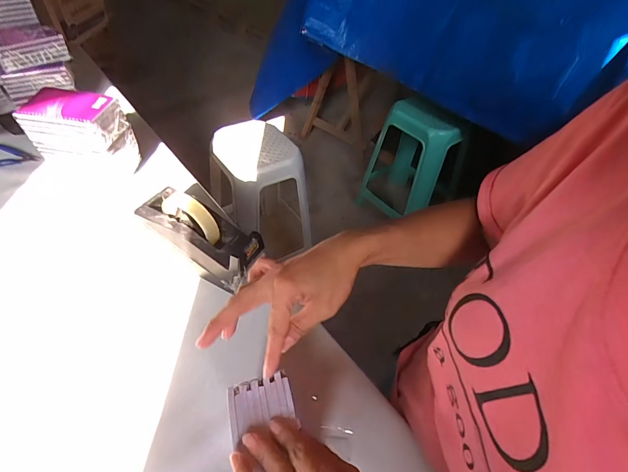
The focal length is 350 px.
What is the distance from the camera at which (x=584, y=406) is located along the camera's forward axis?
0.193 meters

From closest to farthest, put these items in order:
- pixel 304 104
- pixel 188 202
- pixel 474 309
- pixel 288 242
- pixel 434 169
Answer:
pixel 474 309
pixel 188 202
pixel 434 169
pixel 288 242
pixel 304 104

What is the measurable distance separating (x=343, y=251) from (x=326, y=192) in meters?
1.519

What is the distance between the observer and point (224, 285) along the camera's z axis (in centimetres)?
52.4

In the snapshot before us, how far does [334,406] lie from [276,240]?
1.350 m

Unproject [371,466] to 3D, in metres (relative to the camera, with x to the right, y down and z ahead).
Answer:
(0.065, 0.261, 0.394)

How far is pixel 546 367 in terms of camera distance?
0.215 metres

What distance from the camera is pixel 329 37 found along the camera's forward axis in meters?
1.495

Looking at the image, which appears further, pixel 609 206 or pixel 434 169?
pixel 434 169

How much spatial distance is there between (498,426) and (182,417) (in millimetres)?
337

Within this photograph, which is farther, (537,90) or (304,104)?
(304,104)

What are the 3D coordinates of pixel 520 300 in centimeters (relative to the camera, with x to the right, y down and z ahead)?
(13.7, 4.3, 23.2)

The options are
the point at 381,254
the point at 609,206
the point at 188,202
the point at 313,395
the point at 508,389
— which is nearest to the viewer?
the point at 609,206

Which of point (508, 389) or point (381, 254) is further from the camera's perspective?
point (381, 254)

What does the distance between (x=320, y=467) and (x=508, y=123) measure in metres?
1.367

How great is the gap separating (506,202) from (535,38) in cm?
105.9

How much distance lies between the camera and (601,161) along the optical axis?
208 mm

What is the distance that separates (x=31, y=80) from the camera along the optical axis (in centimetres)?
76.0

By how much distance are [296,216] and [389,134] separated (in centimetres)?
59.0

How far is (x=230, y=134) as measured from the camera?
1253mm

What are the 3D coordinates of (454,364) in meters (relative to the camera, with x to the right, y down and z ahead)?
(0.113, 0.104, 0.281)

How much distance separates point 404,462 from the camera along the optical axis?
15.55 inches

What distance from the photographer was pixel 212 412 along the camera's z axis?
1.376 feet
